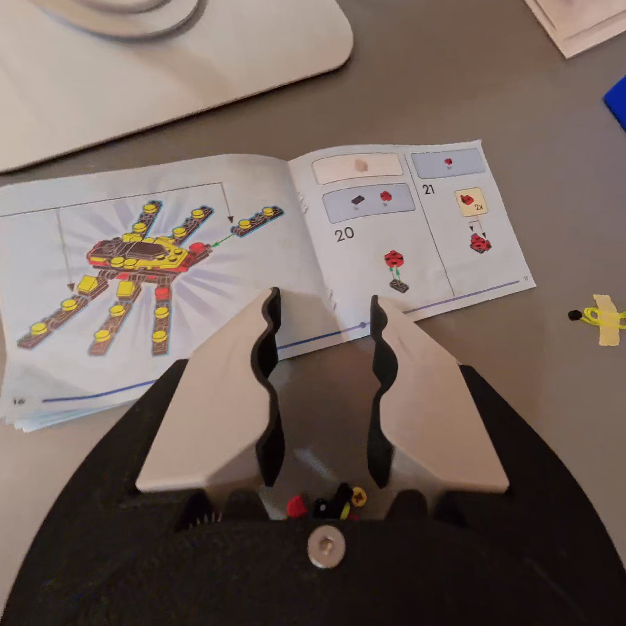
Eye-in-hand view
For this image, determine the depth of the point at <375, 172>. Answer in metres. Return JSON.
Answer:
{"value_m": 0.187}
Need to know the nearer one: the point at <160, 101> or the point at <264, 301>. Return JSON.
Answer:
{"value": "point at <264, 301>"}
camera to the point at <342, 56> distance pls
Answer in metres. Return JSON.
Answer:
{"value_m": 0.200}
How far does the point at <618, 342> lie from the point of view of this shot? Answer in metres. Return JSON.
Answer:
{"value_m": 0.199}
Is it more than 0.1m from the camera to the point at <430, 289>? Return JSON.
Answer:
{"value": true}
